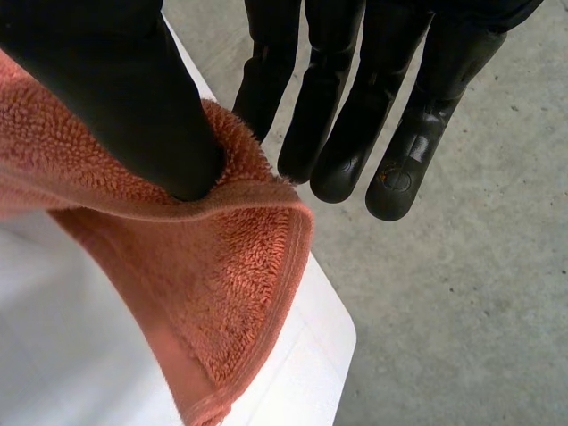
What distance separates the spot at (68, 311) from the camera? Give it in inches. 11.6 in
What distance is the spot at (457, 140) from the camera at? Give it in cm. 60.7 cm
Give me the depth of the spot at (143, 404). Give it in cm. 30.7 cm
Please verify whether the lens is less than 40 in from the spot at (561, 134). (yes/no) yes
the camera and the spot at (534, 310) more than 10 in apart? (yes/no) yes
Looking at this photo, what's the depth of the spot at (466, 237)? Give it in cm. 63.9 cm
